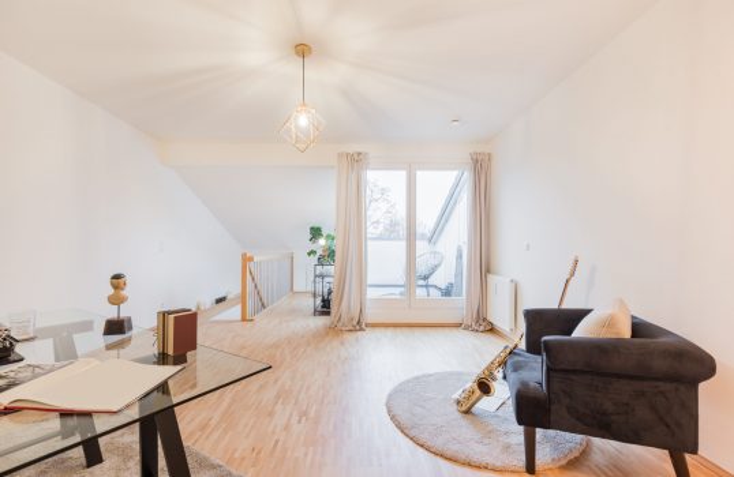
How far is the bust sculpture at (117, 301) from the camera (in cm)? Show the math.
Opposite edges: (124, 274), (116, 335)
True size ≈ 34.7 cm
Size in pixels = √((124 − 116)² + (335 − 274)²) = 62 px
Focal length ≈ 350 px
Depth = focal length × true size ÷ size in pixels = 350 × 34.7 ÷ 62 = 195.9 cm
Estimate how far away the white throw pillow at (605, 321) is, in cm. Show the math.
Opposite edges: (573, 331), (632, 331)
True size ≈ 29.6 cm
Size in pixels = 632 − 573 = 59 px
Depth = focal length × true size ÷ size in pixels = 350 × 29.6 ÷ 59 = 175.6 cm
